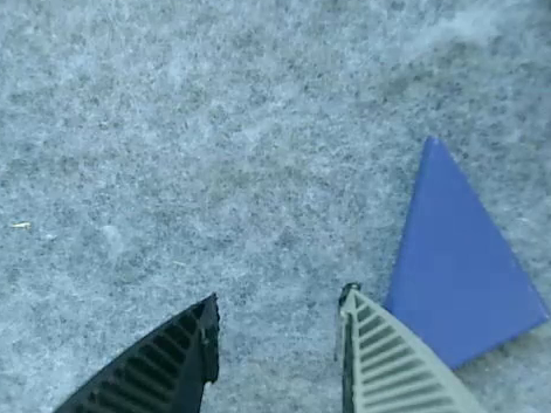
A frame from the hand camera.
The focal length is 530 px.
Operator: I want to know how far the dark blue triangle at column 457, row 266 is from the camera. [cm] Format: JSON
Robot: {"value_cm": 11.7}
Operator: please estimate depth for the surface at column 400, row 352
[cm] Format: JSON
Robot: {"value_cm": 10.0}
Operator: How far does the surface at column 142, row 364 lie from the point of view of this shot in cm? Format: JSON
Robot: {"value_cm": 9.7}
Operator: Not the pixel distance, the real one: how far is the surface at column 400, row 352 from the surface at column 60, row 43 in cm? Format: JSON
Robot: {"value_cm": 10.5}
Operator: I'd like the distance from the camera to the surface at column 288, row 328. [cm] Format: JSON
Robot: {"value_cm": 13.3}
